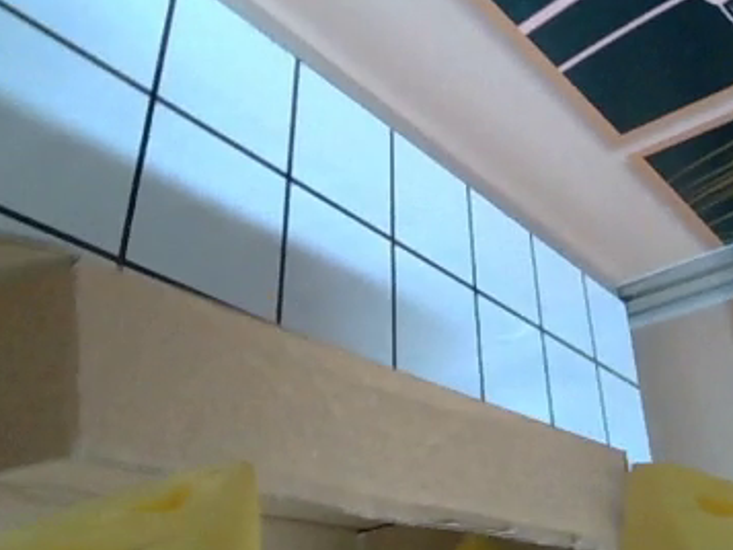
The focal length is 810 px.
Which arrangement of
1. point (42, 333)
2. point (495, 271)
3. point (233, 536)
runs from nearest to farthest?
point (233, 536), point (42, 333), point (495, 271)

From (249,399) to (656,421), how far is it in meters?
0.742

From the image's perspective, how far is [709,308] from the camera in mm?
878

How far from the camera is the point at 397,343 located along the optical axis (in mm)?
531

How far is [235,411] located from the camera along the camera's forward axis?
0.194 m

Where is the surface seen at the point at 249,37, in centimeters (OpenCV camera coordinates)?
(-7.4, -15.1, 51.2)

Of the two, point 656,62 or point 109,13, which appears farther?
point 656,62

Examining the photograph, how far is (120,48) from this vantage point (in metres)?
0.425

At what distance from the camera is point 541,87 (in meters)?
0.628

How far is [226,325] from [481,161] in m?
0.526

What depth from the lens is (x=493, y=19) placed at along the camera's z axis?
56.4cm

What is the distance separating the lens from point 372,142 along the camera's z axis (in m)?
0.584

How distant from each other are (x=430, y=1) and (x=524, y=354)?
0.945ft

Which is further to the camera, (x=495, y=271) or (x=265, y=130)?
(x=495, y=271)

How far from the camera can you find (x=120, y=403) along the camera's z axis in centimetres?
16.9

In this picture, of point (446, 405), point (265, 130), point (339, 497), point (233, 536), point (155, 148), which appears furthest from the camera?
point (265, 130)

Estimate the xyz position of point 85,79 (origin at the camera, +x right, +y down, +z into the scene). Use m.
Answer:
(-0.138, -0.097, 0.402)

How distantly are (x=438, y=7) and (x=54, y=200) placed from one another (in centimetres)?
30.5

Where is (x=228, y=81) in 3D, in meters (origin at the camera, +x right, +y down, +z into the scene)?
(-0.082, -0.116, 0.483)

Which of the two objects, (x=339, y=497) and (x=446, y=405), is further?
(x=446, y=405)

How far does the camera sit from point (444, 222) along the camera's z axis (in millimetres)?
627

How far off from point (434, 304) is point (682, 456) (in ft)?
1.383

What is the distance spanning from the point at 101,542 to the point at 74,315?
10.1 centimetres
